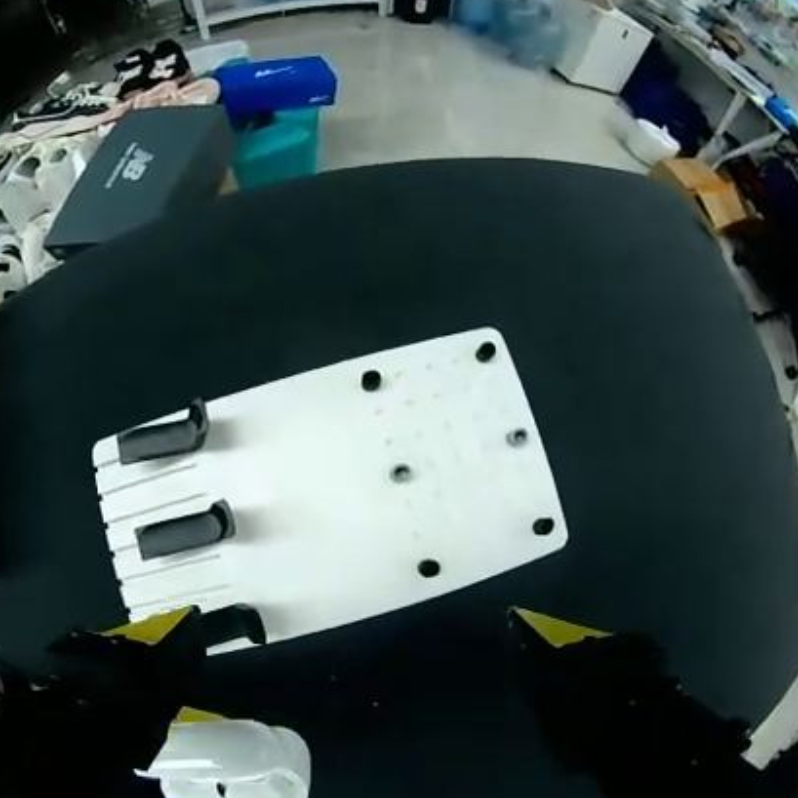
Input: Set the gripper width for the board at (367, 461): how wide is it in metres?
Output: About 0.160 meters across.
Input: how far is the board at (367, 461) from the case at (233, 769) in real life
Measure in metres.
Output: About 0.190 meters apart.
